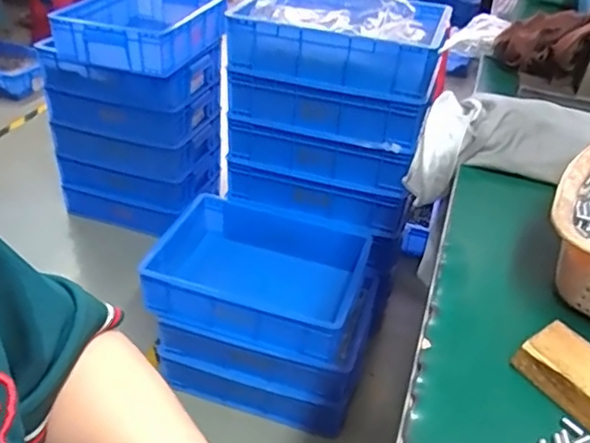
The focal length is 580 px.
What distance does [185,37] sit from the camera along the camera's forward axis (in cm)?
138.3

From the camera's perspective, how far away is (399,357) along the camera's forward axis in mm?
1339

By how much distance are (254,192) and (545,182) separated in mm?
773

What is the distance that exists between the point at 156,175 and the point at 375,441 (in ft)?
2.816

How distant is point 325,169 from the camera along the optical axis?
121.1cm

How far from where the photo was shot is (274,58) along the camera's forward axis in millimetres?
1116

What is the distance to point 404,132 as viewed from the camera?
43.83 inches

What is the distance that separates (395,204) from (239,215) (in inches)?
13.79

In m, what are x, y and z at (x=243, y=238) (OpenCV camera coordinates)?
(-0.117, 0.039, 1.330)

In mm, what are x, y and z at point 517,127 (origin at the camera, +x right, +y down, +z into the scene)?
(234, -99, 619)

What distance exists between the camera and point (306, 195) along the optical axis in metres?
1.255

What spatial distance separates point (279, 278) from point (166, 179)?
46.2 centimetres

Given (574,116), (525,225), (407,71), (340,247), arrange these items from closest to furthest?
(525,225), (574,116), (407,71), (340,247)

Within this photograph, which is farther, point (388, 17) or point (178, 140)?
point (178, 140)

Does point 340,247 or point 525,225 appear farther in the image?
point 340,247

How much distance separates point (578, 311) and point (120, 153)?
4.322 ft

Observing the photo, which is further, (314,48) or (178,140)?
(178,140)

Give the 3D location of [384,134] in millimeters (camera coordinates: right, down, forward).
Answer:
(172, -168, 1128)

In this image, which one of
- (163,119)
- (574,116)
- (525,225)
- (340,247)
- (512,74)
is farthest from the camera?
(163,119)

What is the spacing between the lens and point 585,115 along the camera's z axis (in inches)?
27.99

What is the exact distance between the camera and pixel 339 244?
1.280 m

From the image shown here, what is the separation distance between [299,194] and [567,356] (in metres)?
0.909

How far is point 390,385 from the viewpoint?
4.335 ft
